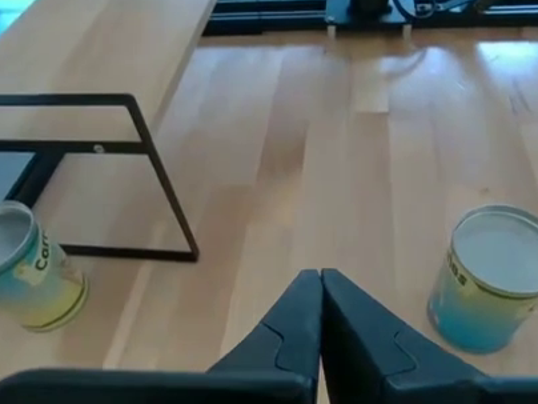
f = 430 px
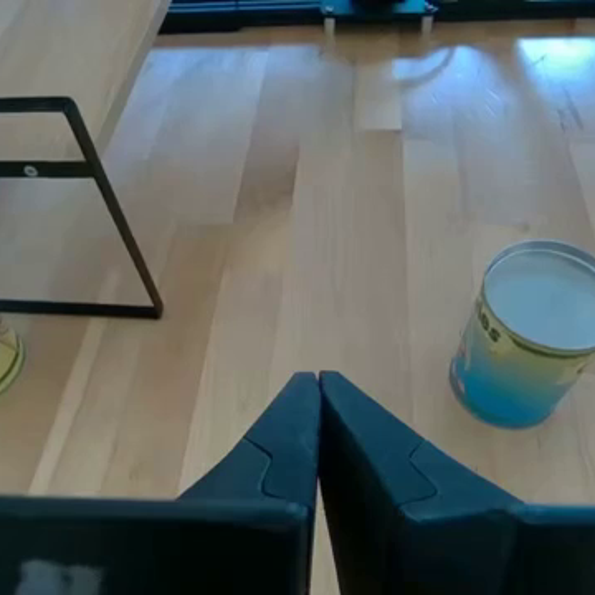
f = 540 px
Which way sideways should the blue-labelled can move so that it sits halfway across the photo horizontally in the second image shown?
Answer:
left
